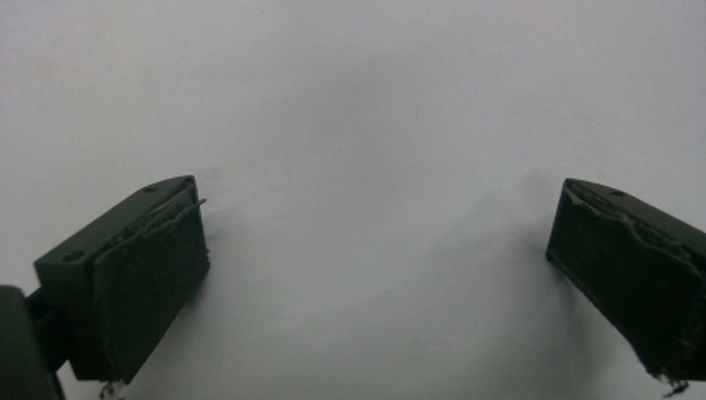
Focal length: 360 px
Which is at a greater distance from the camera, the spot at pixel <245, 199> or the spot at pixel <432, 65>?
the spot at pixel <432, 65>
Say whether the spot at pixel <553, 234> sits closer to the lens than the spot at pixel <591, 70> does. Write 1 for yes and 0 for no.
1
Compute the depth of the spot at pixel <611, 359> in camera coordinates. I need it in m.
0.092 m
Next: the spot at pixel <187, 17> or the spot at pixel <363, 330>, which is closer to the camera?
the spot at pixel <363, 330>
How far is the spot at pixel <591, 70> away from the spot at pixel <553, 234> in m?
0.081 m
